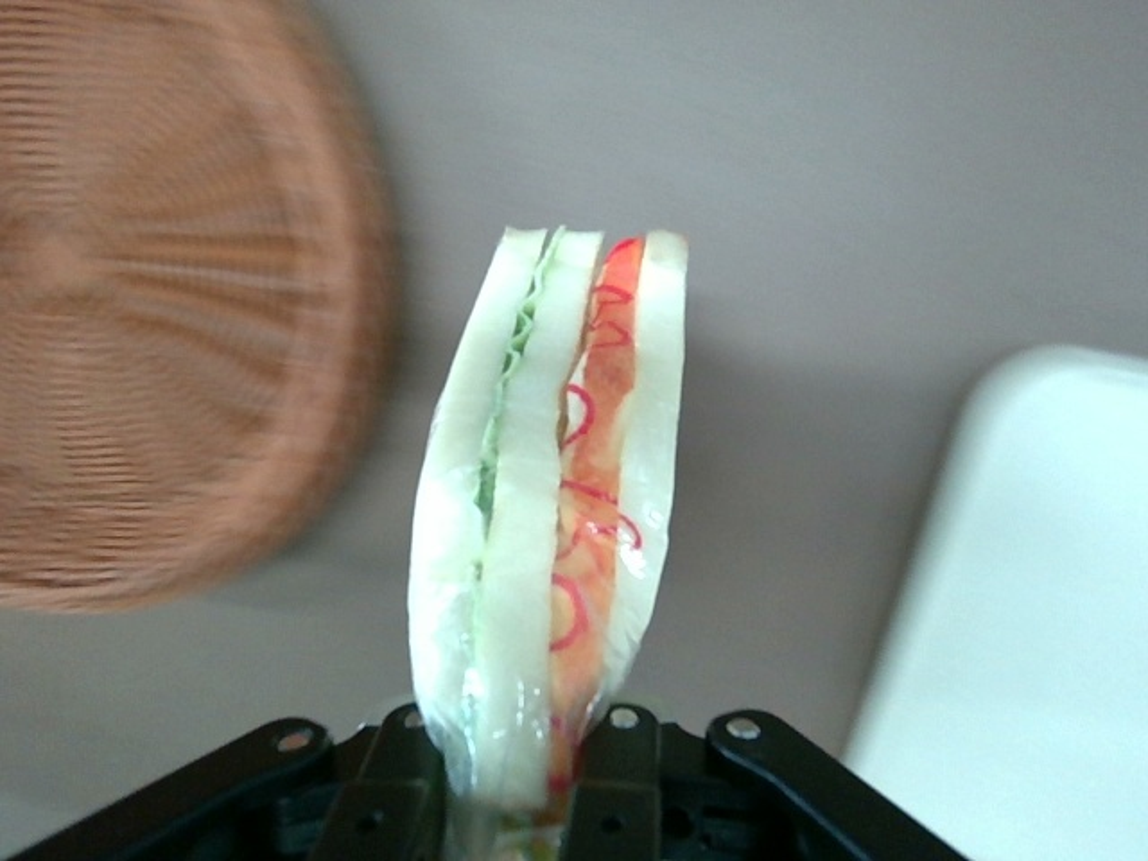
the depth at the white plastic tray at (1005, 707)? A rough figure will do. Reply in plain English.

Estimated at 311 mm.

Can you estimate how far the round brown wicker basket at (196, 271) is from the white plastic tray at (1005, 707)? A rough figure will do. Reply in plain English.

roughly 402 mm

